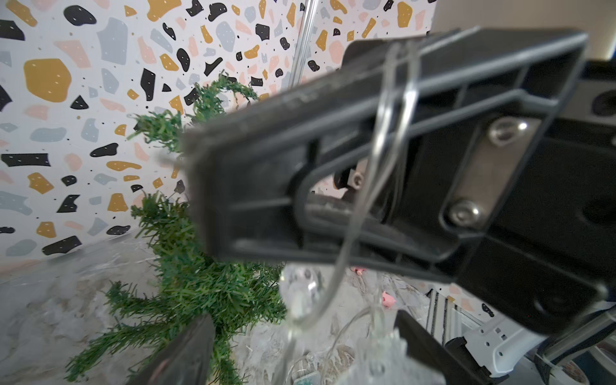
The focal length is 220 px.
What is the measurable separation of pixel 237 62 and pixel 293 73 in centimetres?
24.3

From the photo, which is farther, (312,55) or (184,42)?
(312,55)

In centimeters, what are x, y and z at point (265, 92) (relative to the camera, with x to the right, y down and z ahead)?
(-13.2, -34.2, 73.4)

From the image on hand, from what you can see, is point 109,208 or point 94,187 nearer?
point 94,187

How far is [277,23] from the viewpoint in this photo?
65.1cm

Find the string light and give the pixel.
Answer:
(390,133)

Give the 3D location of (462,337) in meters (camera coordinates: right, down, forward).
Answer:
(0.306, 0.247, 0.418)

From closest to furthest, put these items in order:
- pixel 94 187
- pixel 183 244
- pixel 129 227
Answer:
pixel 183 244
pixel 94 187
pixel 129 227

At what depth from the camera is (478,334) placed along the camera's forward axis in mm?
390

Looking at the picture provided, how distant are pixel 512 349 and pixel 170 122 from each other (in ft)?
1.794

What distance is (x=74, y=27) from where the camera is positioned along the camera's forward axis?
0.352 metres

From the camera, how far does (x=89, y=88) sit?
398mm

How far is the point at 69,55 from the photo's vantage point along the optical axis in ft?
1.184

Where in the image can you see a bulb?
(300, 293)

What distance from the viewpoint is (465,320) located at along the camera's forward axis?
0.666 metres

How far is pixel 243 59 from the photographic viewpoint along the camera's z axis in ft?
2.022

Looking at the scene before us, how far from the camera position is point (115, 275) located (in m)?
0.458

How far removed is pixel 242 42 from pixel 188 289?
2.053 ft

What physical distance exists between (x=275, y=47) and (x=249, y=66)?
0.374 ft
